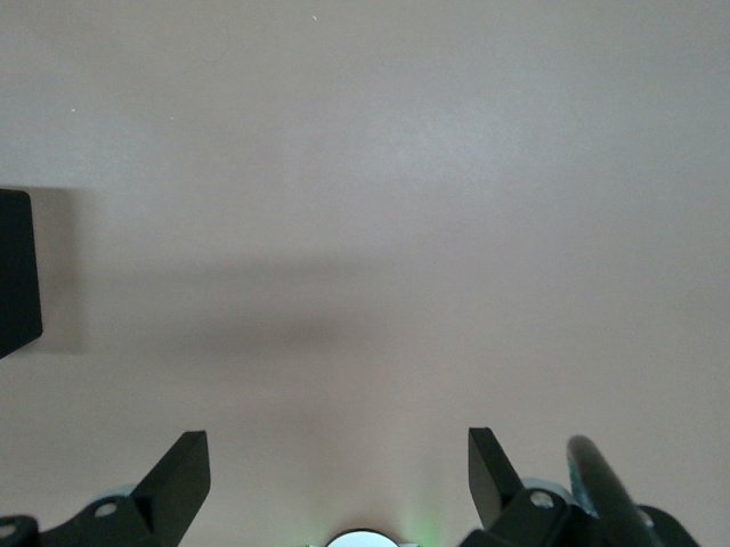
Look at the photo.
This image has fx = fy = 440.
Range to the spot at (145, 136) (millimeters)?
619 millimeters
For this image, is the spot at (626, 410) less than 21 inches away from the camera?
No
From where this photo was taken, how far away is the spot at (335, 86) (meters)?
0.600 meters
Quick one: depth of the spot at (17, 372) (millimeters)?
688 millimeters
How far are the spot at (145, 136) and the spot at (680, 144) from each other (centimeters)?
74.5 centimeters
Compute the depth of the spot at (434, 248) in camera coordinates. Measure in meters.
0.638 meters
